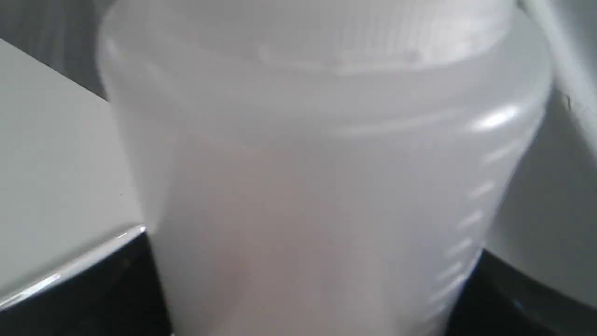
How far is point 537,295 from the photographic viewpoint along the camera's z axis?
0.077 metres

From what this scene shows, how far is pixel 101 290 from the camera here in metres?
0.076

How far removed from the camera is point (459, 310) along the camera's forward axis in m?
0.092

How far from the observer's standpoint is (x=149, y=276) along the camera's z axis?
0.091 m

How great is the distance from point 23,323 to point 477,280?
3.19 inches

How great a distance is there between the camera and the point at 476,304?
84mm

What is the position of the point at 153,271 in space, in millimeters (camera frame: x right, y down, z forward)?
(-33, 26, 95)

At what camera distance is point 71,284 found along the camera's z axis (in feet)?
0.253

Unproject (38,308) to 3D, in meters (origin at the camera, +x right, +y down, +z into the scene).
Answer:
(-0.043, 0.025, 0.069)

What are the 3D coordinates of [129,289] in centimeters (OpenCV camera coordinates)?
(-3.3, 2.6, 8.3)

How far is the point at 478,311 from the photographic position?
0.084m

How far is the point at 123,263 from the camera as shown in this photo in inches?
3.46

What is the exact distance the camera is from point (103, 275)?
0.084 m
